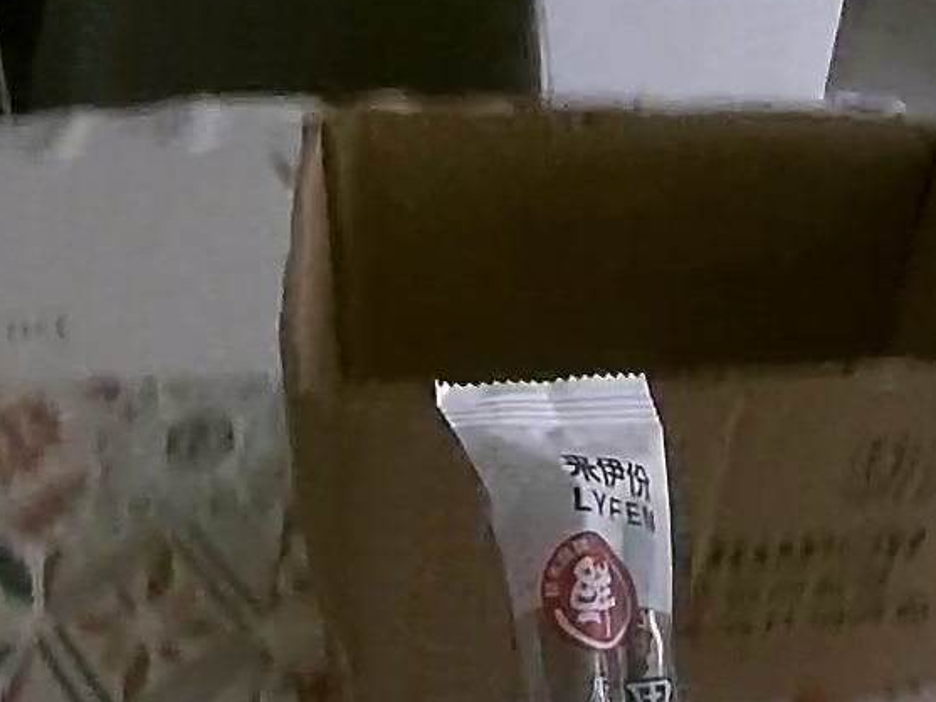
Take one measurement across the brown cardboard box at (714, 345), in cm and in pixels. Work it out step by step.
True span ≈ 19.5 cm
Endpoints: (705, 113), (730, 700)
Apparent span = sqrt((730 - 705)^2 + (700 - 113)^2) = 588 px
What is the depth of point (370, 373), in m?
0.375
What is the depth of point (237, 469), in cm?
39.8
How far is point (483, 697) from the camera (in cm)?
30.7
